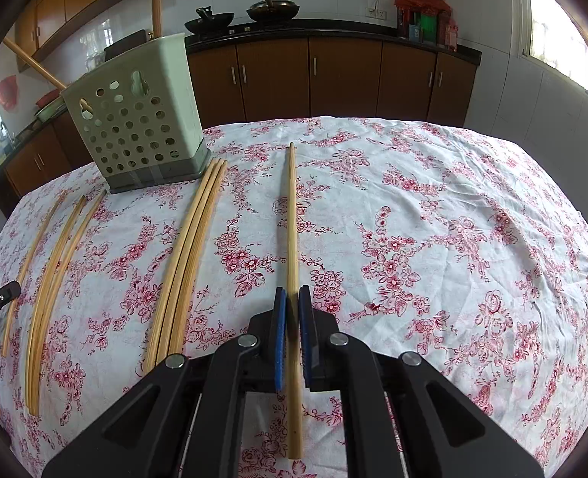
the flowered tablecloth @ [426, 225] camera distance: 16 centimetres.
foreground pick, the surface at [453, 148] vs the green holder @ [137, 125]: The green holder @ [137, 125].
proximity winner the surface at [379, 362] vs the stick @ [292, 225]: The surface at [379, 362].
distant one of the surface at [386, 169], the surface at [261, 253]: The surface at [386, 169].
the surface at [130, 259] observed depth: 15 centimetres.
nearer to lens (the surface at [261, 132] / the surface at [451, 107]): The surface at [261, 132].
